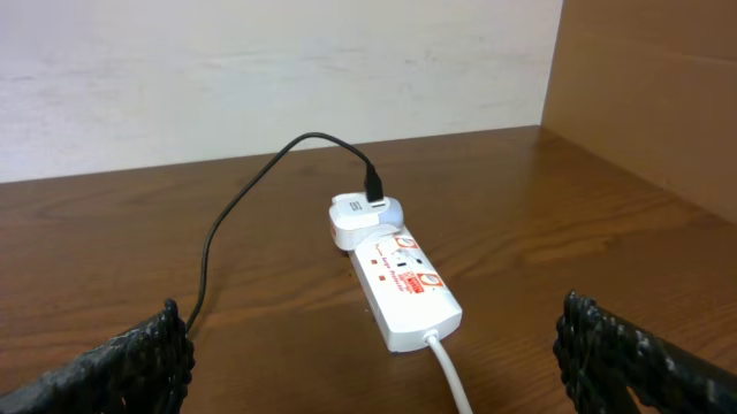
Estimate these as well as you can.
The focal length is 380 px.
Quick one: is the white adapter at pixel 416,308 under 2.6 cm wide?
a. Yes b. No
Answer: b
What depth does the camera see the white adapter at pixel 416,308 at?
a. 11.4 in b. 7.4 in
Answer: a
